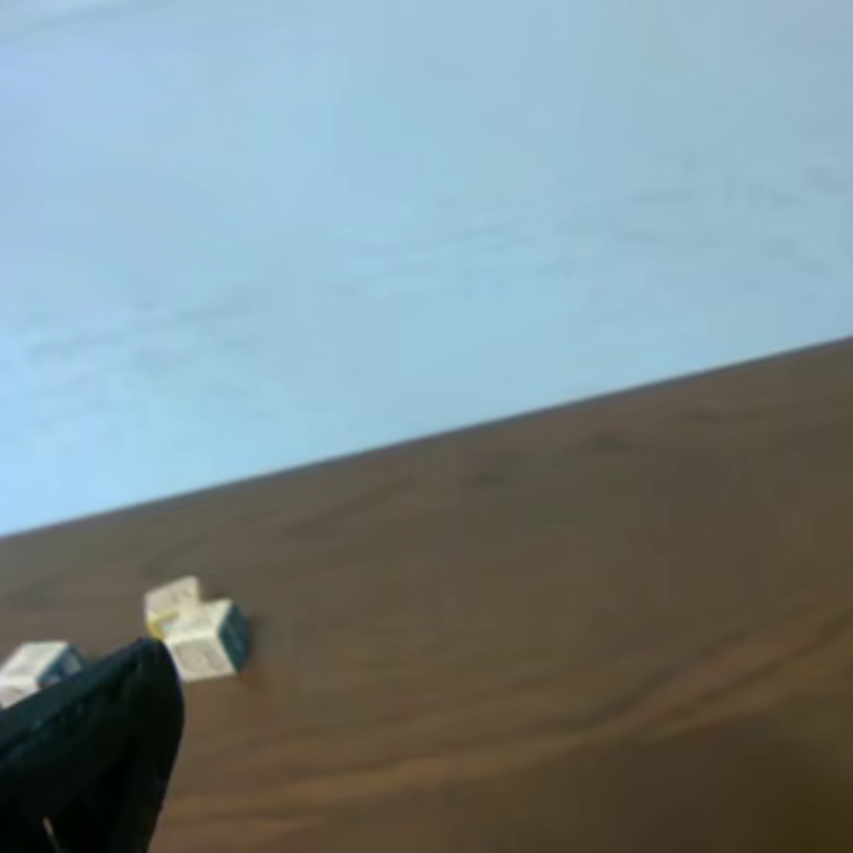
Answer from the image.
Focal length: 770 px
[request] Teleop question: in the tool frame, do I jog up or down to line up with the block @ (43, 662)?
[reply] down
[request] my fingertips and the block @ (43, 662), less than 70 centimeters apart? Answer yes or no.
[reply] yes
